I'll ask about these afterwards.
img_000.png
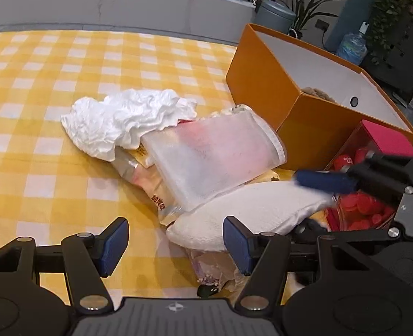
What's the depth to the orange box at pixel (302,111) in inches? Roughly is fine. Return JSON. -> {"answer_in": 11}
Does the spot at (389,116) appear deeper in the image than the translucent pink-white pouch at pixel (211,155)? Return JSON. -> {"answer": true}
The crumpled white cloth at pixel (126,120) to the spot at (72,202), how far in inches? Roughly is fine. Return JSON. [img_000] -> {"answer_in": 4}
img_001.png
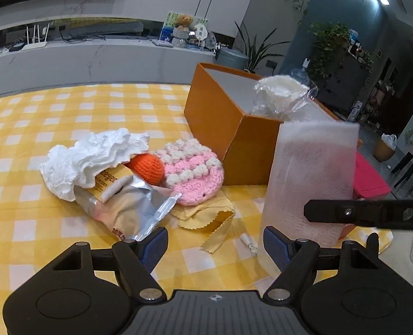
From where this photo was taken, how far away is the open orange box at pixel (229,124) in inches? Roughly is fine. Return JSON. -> {"answer_in": 11}
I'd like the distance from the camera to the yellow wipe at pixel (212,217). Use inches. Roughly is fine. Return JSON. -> {"answer_in": 9}
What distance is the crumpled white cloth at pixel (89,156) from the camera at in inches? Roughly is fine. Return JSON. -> {"answer_in": 8}
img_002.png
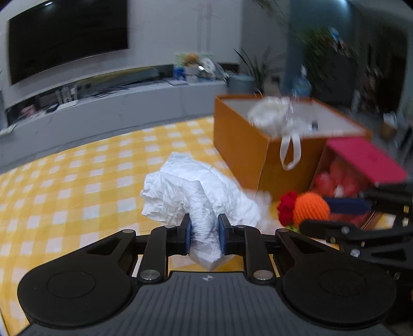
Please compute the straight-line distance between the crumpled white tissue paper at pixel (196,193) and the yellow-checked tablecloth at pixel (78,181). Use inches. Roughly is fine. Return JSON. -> {"answer_in": 12}
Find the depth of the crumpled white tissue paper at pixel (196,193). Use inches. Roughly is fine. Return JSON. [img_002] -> {"answer_in": 6}
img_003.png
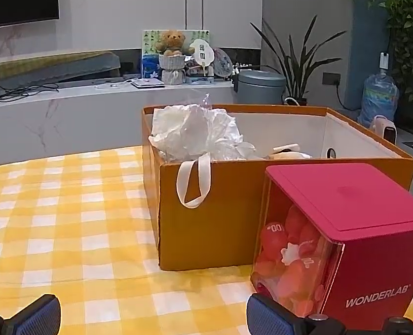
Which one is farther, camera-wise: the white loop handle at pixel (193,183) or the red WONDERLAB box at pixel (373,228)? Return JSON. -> {"answer": "white loop handle"}
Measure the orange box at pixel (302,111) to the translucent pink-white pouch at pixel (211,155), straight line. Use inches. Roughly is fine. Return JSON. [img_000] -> {"answer_in": 5}
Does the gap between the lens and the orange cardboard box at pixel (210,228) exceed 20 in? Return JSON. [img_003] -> {"answer": false}
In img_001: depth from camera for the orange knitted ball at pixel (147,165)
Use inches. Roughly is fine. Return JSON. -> {"answer_in": 9}
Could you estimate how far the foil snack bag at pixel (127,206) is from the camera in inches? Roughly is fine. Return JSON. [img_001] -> {"answer_in": 8}
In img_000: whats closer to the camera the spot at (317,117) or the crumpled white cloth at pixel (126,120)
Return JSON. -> {"answer": "crumpled white cloth at pixel (126,120)"}
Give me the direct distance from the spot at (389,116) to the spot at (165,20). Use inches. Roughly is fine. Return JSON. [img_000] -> {"answer_in": 60}
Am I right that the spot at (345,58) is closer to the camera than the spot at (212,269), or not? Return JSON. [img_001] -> {"answer": false}
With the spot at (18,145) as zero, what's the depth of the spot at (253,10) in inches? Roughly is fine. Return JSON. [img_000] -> {"answer_in": 55}
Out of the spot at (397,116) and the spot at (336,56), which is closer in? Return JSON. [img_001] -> {"answer": "spot at (336,56)"}
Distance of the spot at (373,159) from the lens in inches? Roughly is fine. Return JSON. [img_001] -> {"answer_in": 80}
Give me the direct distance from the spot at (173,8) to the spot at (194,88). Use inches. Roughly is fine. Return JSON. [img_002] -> {"answer_in": 34}
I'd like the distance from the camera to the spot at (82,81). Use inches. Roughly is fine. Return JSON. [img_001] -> {"answer_in": 53}
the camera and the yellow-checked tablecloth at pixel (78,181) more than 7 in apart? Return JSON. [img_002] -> {"answer": true}
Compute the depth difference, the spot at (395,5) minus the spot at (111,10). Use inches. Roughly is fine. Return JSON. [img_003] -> {"answer_in": 19}
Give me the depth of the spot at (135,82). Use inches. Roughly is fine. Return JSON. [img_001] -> {"answer_in": 62}
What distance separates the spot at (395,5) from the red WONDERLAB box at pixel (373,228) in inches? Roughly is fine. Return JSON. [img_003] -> {"answer_in": 109}
